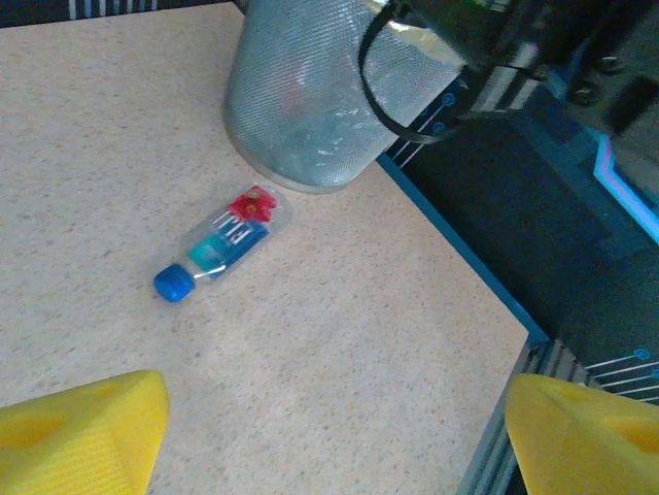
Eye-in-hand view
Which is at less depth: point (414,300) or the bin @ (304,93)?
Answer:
Looking at point (414,300) and the bin @ (304,93), what sits nearer the lens is the bin @ (304,93).
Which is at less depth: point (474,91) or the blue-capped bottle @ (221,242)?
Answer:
Looking at point (474,91) and the blue-capped bottle @ (221,242), what sits nearer the lens is point (474,91).
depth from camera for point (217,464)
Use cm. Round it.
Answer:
Relative to the camera, point (217,464) sits at a depth of 34 cm.
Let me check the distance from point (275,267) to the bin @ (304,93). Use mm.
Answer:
Measured in 3D, the distance from point (275,267) to the bin @ (304,93) is 188 mm.
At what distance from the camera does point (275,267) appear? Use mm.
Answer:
The distance from the camera to point (275,267) is 453 mm.
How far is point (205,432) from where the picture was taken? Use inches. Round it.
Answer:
Relative to the camera, point (205,432) sits at a depth of 14 in.
